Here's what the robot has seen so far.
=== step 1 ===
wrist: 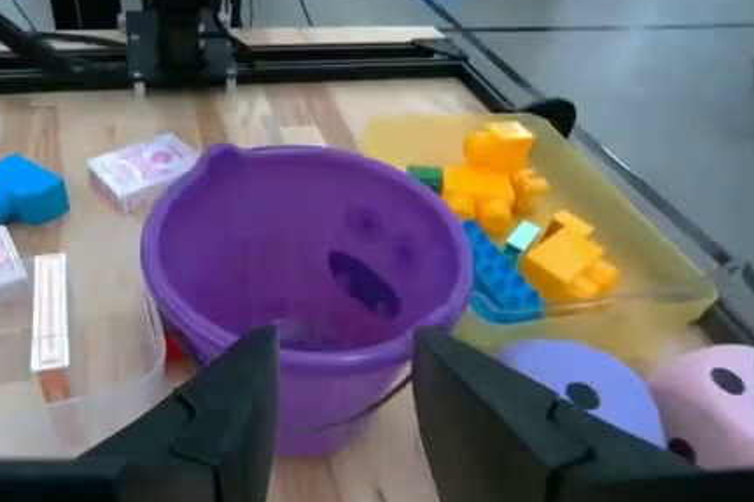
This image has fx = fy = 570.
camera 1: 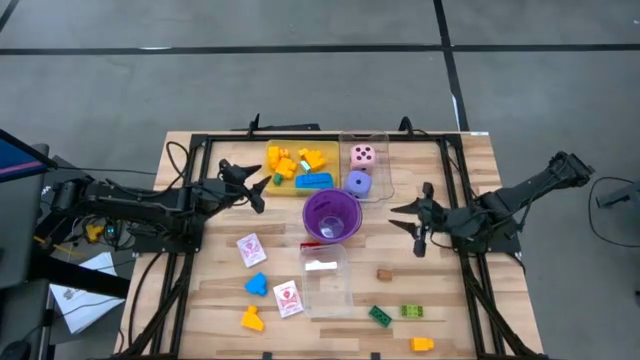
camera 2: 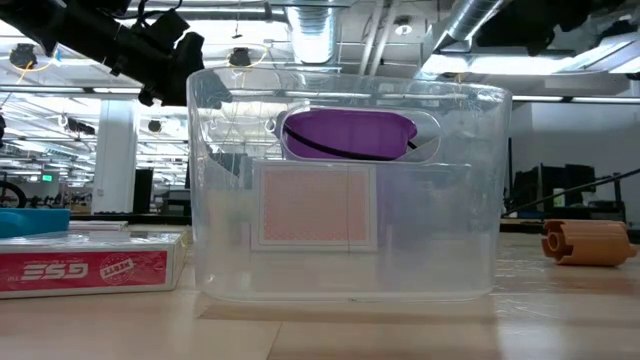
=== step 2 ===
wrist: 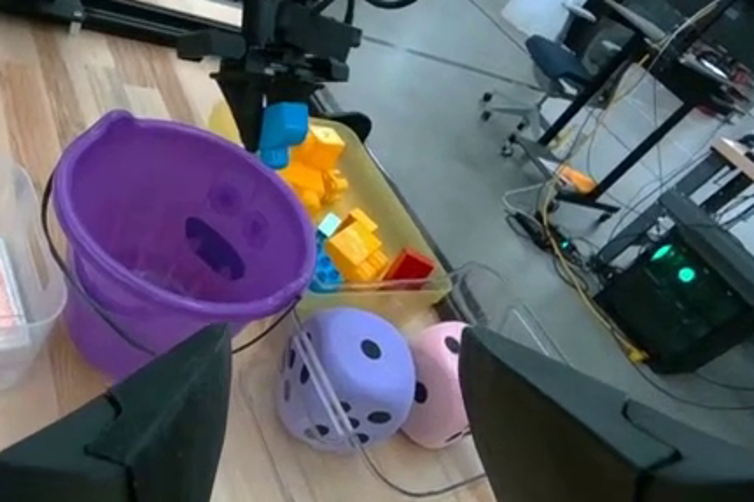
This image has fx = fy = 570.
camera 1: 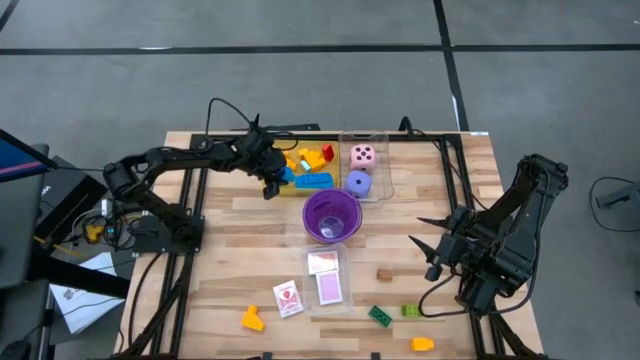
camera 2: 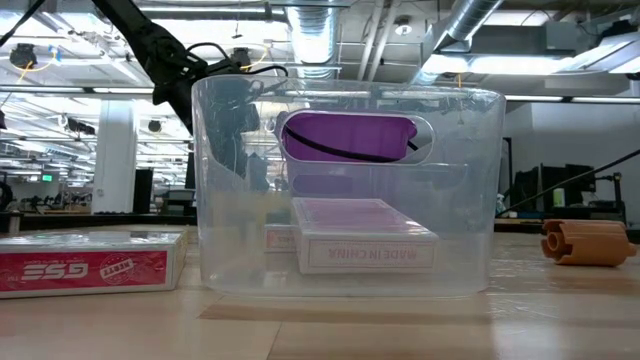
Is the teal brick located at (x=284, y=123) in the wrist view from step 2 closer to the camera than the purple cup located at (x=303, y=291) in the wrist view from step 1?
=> No.
